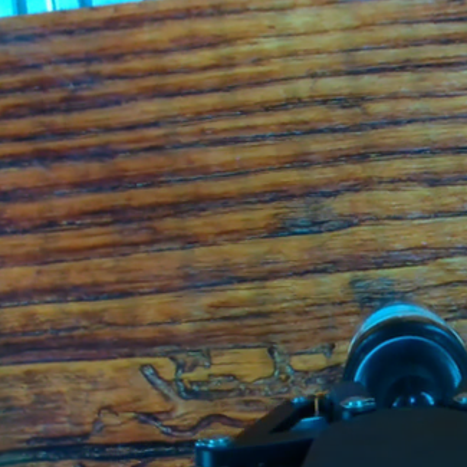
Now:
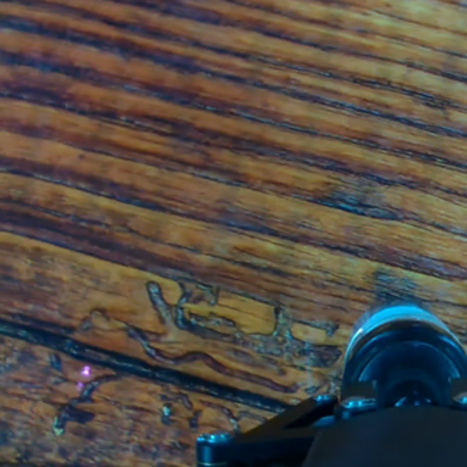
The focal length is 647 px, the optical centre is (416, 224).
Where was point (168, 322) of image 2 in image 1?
[173, 397]
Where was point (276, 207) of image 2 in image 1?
[236, 254]
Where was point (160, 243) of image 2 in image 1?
[139, 326]
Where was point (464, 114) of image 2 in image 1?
[381, 103]
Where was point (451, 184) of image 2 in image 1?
[393, 173]
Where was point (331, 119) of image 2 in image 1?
[257, 154]
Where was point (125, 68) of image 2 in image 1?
[49, 175]
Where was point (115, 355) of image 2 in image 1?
[135, 445]
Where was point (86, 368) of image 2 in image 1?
[113, 466]
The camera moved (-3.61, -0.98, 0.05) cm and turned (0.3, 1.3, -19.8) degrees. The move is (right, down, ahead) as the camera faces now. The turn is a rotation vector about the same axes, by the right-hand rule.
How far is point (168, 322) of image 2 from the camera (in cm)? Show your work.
Match in image 1: (173, 397)
Lens distortion: small
Corrected for the turn = (173, 397) rotated by (-0.3, -1.3, 19.8) degrees = (111, 306)
Disparity in x = 111 - 168 = -57 px
Pixels from centre = 111 - 416 = -305 px
Depth = (focal length * move right - pixels from centre * move ahead) / disparity = (647 * (-3.61) - (-305) * 0.05) / (-57) = (-2335.67 - (-15.25)) / (-57) = -2320.42 / (-57) = 40.7 cm
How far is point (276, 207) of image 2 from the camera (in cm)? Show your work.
Match in image 1: (236, 254)
Lens distortion: small
Corrected for the turn = (236, 254) rotated by (-0.3, -1.3, 19.8) degrees = (220, 192)
Disparity in x = 220 - 276 = -56 px
Pixels from centre = 220 - 416 = -196 px
Depth = (focal length * move right - pixels from centre * move ahead) / disparity = (647 * (-3.61) - (-196) * 0.05) / (-56) = (-2335.67 - (-9.8)) / (-56) = -2325.87 / (-56) = 41.5 cm
